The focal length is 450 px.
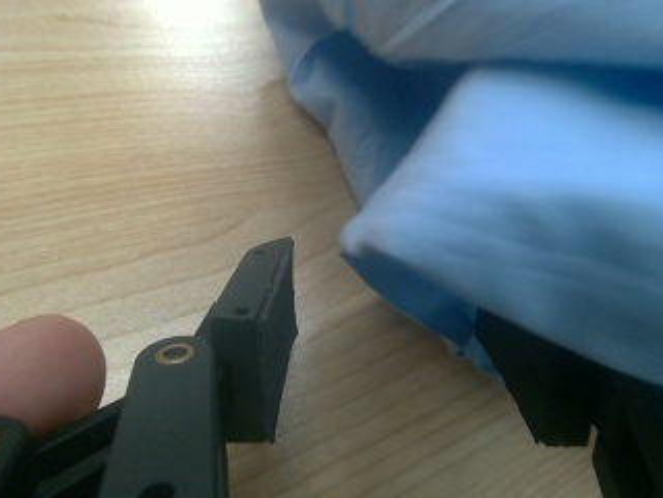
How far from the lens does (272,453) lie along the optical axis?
0.331 feet

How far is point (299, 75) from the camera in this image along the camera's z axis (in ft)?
0.457

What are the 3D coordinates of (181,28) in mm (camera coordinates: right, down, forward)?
(-54, -79, 162)

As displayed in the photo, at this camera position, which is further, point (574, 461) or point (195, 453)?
point (574, 461)

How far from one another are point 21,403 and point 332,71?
4.39 inches

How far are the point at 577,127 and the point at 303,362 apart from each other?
0.079 meters

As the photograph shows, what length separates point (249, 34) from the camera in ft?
0.548

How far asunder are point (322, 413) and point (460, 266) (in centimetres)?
6.1

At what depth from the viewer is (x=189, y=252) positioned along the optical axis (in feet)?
0.397

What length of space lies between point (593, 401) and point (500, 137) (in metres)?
0.044

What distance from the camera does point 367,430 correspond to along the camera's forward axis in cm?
10.7

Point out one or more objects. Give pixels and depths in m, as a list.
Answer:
- cloth (583,239): 0.057 m

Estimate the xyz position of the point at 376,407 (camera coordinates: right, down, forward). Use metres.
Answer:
(0.011, 0.039, 0.110)

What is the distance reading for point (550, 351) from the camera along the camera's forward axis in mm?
72

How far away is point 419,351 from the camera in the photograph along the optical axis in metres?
0.119

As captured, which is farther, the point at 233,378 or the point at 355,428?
the point at 355,428

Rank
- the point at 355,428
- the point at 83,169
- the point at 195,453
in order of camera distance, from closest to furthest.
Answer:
1. the point at 195,453
2. the point at 355,428
3. the point at 83,169

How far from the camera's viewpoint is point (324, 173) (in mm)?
142
